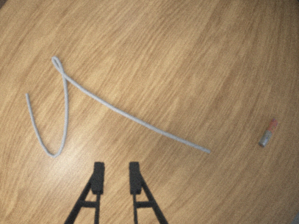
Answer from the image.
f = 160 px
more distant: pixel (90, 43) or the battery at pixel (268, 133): the battery at pixel (268, 133)
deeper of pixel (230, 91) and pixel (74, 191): pixel (230, 91)
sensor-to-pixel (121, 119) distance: 18cm
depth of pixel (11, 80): 16cm
